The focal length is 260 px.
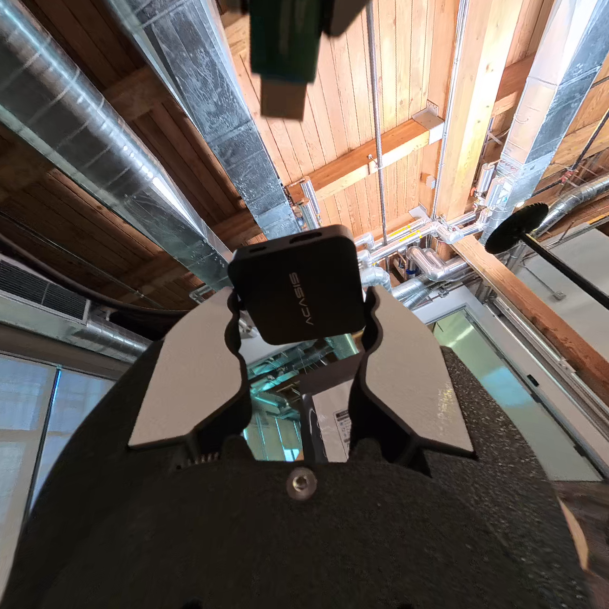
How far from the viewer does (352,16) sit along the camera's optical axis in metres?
0.07

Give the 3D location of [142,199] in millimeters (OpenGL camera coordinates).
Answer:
(-1021, 664, -1614)

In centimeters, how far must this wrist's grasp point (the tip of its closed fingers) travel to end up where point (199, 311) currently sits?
5.8

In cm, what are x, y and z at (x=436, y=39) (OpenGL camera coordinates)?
(104.8, 210.0, -202.2)

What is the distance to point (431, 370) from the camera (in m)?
0.08

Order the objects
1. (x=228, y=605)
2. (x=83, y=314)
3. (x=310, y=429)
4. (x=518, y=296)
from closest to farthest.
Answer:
(x=228, y=605), (x=310, y=429), (x=83, y=314), (x=518, y=296)

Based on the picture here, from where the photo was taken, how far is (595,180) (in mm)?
3186

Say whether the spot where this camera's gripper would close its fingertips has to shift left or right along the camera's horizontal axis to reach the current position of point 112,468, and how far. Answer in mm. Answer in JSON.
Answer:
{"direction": "left", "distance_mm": 40}

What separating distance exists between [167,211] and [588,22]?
2.82m

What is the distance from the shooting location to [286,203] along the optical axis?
82.73 inches

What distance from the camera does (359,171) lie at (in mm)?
2446

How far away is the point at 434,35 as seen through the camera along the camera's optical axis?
202.1 cm

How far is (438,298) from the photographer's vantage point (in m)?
4.15

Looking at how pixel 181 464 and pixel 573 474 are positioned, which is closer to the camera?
pixel 181 464

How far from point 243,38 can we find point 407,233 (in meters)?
2.47

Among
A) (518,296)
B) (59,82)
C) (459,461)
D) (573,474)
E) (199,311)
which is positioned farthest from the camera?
(573,474)

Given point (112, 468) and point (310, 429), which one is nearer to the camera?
point (112, 468)

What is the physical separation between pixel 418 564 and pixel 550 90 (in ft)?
9.78

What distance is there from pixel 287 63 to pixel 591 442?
455.6 cm

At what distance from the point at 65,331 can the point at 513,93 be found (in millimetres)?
4399

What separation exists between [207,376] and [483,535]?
0.07 metres

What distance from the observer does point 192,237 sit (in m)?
1.96

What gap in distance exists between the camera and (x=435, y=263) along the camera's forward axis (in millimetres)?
3408

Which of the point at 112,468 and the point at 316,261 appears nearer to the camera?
the point at 112,468

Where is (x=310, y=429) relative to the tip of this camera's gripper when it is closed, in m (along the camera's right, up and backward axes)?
(0.013, -0.249, -0.348)

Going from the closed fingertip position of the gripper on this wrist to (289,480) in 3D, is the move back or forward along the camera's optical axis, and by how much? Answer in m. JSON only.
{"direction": "back", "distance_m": 0.094}

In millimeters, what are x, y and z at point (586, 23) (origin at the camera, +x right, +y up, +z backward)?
(1679, 1675, -1522)
